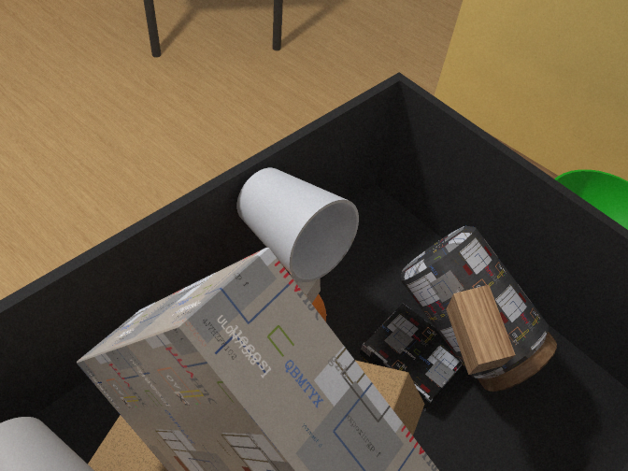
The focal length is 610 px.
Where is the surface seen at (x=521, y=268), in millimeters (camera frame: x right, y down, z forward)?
(228, 36, 666)

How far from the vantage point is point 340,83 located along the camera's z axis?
187.5 centimetres

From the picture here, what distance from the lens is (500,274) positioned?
0.558 metres

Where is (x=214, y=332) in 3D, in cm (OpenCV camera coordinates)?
(-4.2, 4.0, 25.3)

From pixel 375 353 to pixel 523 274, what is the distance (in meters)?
0.194

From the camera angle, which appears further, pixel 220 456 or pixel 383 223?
pixel 383 223

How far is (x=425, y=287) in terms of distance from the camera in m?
0.560

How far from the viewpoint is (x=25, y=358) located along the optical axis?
508 millimetres

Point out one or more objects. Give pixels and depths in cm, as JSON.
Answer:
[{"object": "cup", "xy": [288, 214], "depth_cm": 51.6}, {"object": "jar", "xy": [471, 270], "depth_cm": 54.7}, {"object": "block", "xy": [479, 330], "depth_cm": 48.8}, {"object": "box", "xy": [413, 352], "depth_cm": 61.7}]

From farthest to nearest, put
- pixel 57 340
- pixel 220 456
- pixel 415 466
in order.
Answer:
pixel 57 340 > pixel 220 456 > pixel 415 466

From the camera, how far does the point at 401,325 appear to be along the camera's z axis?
635 mm

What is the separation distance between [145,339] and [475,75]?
2.725ft

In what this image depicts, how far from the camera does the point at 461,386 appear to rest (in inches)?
24.67

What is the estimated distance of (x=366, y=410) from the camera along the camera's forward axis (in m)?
0.284

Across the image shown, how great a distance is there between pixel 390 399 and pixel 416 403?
0.036 meters

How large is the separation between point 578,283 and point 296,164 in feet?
1.016

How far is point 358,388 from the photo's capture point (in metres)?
0.284

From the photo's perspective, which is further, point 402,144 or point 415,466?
point 402,144
